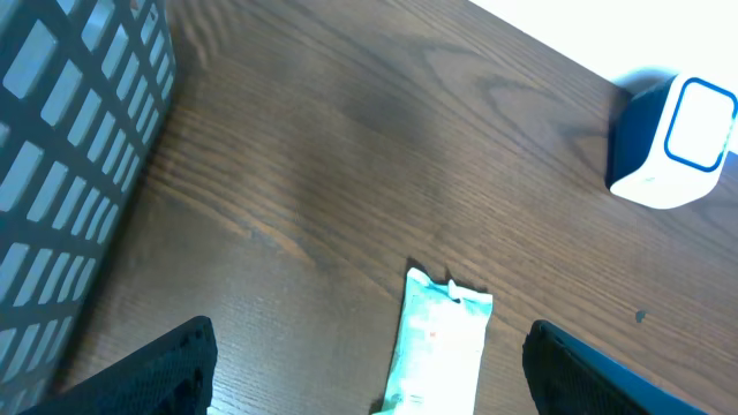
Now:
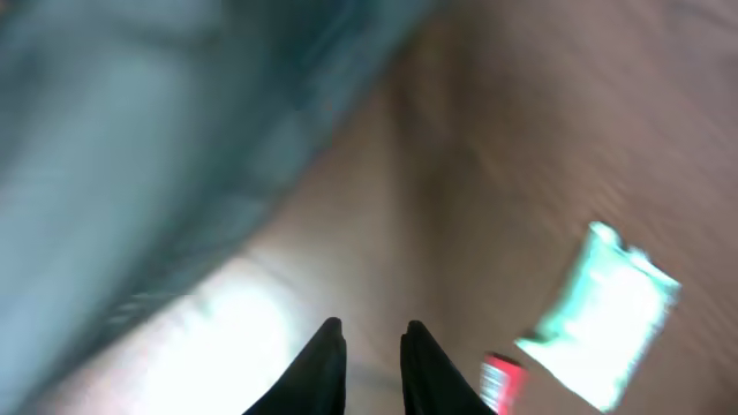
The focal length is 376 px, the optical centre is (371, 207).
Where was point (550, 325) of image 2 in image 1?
[392, 389]
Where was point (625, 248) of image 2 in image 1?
[445, 281]
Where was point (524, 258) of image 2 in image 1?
[348, 328]
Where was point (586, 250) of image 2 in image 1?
[406, 299]
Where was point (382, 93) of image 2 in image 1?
[146, 205]
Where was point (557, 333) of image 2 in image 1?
[399, 396]
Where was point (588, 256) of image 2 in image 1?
[407, 304]
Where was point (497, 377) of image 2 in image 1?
out of view
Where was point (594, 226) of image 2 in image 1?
[410, 273]
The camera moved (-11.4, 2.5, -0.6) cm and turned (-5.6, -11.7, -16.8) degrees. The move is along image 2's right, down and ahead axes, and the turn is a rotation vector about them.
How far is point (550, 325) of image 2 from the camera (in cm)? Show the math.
In image 1: (392, 389)
Lens distortion: small
Corrected for the turn = (392, 389) rotated by (5.6, 11.7, 16.8) degrees = (419, 358)
Disparity in x = 419 - 550 = -131 px
Pixels from centre = 419 - 371 = 48 px
Depth = (focal length * move right - pixels from centre * move ahead) / disparity = (376 * (-11.4) - 48 * (-0.6)) / (-131) = (-4286.4 - (-28.8)) / (-131) = -4257.6 / (-131) = 32.5 cm
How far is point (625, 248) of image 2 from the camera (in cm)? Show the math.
In image 1: (445, 281)
Lens distortion: small
Corrected for the turn = (445, 281) rotated by (5.6, 11.7, 16.8) degrees = (505, 277)
Disparity in x = 505 - 625 = -120 px
Pixels from centre = 505 - 371 = 134 px
Depth = (focal length * move right - pixels from centre * move ahead) / disparity = (376 * (-11.4) - 134 * (-0.6)) / (-120) = (-4286.4 - (-80.4)) / (-120) = -4206 / (-120) = 35.0 cm
